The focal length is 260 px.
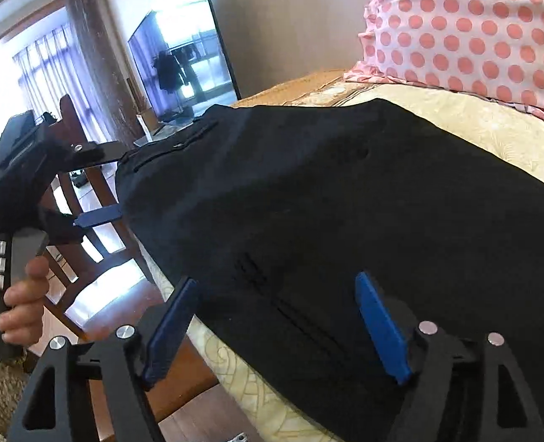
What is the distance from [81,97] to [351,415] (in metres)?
3.76

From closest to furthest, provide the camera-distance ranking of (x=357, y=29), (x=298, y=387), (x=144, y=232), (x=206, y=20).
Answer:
(x=298, y=387) → (x=144, y=232) → (x=357, y=29) → (x=206, y=20)

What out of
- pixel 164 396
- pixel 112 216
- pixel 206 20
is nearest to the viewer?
pixel 112 216

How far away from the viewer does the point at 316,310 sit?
0.12 meters

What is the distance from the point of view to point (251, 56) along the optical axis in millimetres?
836

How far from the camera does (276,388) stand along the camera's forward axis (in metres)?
0.09

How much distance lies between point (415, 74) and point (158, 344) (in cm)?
49.2

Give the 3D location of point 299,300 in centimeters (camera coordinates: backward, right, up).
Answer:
(-12.1, 1.3, -3.9)

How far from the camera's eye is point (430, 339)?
0.06m

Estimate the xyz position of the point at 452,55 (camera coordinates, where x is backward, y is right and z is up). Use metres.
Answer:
(-0.268, 0.284, 0.256)

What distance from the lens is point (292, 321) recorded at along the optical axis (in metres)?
0.11

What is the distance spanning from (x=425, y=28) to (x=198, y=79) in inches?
34.62

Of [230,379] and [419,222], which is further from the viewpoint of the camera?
[419,222]

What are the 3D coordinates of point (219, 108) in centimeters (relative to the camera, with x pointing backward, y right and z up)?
(-39.9, -8.8, 18.7)

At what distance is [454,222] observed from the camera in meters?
0.12

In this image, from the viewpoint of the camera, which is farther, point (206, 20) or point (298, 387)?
point (206, 20)

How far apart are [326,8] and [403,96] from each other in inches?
16.65

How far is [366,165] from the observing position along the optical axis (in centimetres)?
18.8

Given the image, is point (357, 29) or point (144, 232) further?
point (357, 29)

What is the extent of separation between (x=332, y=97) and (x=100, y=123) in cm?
334.5

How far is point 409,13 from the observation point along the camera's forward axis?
0.933ft

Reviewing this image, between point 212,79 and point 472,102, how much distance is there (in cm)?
85.8

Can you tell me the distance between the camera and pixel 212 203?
19.4cm
